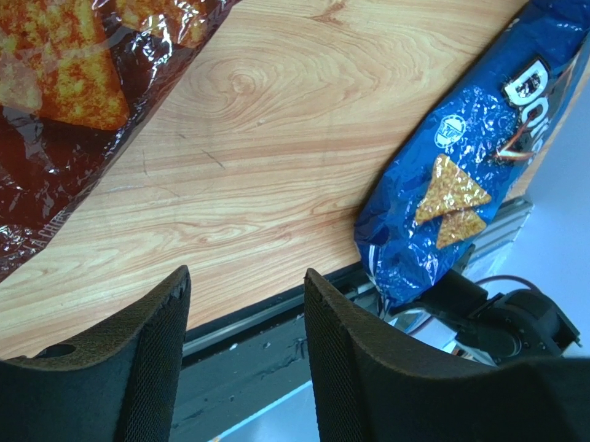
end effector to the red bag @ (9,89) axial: 0.6 inches
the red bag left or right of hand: left
